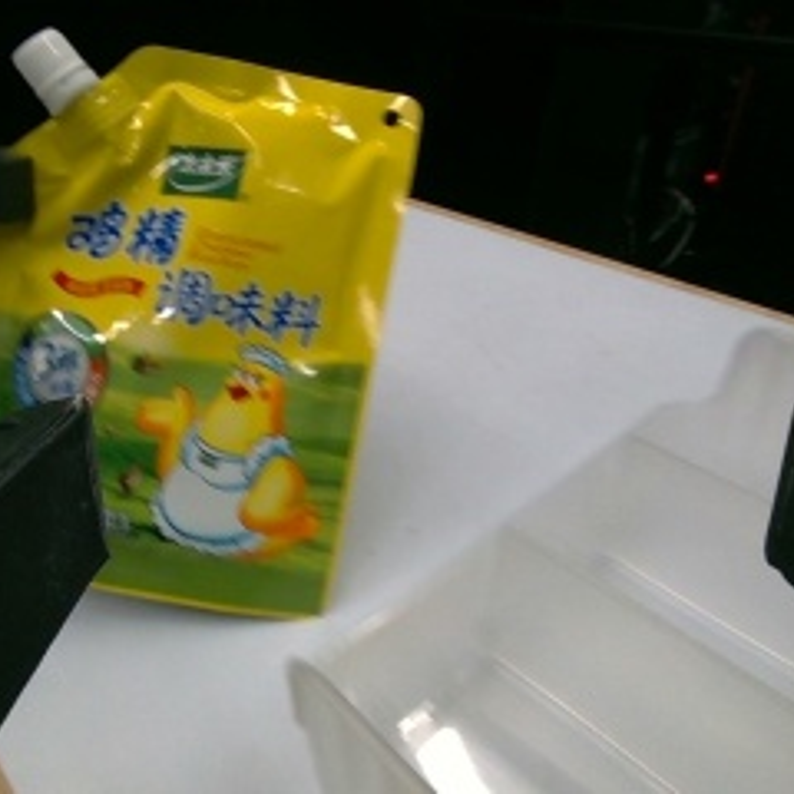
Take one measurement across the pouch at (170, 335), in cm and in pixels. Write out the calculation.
Physical size ≈ 19.9 cm
Edges: (121, 594), (224, 61)
Apparent size = √((224 - 121)² + (594 - 61)²) = 543 px
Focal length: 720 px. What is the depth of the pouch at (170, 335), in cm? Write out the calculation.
Distance = focal length × physical size / apparent size = 720 × 19.9 / 543 = 26.4 cm
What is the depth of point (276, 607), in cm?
26.9
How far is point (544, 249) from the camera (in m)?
0.591
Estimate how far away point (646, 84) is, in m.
1.493
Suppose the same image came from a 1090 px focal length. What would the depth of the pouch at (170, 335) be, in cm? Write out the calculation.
Distance = focal length × physical size / apparent size = 1090 × 19.9 / 543 = 39.9 cm
